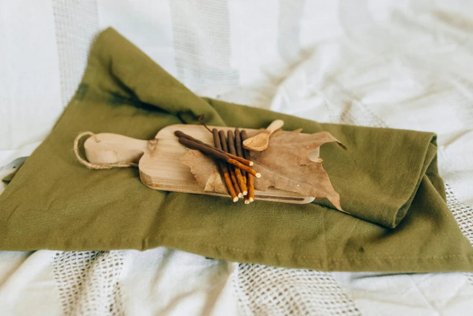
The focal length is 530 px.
The true width of the jute twine loop is 50 mm.
The true length of the dried brown leaf at (277, 166), not its pixel size, is 241 mm.
The longest visible dimension of the thin brown stick at (215, 148) is 124 mm.
Taking depth into account, the wooden spoon bowl at (263, 137) and the dried brown leaf at (277, 166) are 83 mm apart.
